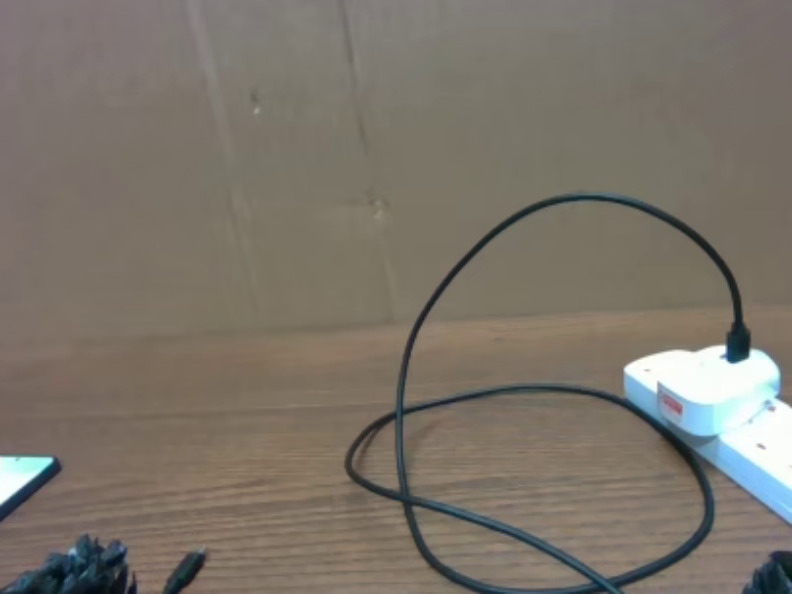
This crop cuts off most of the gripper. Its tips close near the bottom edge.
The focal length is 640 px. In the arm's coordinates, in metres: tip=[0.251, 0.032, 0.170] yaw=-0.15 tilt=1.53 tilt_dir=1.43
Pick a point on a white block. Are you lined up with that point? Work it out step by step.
White block: pixel (703, 385)
Where the gripper would land if it went straight down: below the picture
Offset right in the picture ≈ 0.134 m
Offset up in the picture ≈ 0.261 m
Picture right, in the arm's axes = (cos(yaw), sin(yaw)) = (cos(-0.15), sin(-0.15)) = (0.989, -0.149)
Picture up, in the arm's axes = (-sin(yaw), cos(yaw)) = (0.149, 0.989)
Move = offset right · picture right + offset up · picture up = 0.134 · (0.989, -0.149) + 0.261 · (0.149, 0.989) = (0.171, 0.238) m
New position = tip + move = (0.251, 0.032) + (0.171, 0.238) = (0.422, 0.270) m
Length of the move = √(0.171² + 0.238²) = 0.293 m
Lined up (within 0.02 m)? 0.293 ≥ 0.02, so no
